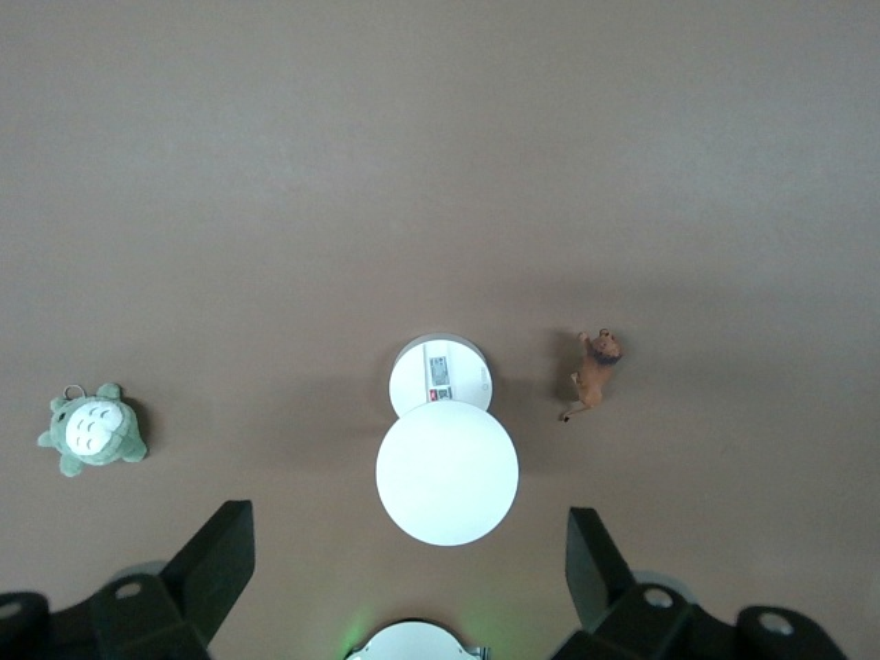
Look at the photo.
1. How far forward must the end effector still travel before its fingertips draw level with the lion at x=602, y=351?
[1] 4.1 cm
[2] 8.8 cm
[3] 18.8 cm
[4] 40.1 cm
[4] 40.1 cm
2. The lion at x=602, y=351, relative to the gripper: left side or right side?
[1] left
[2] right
[2] right
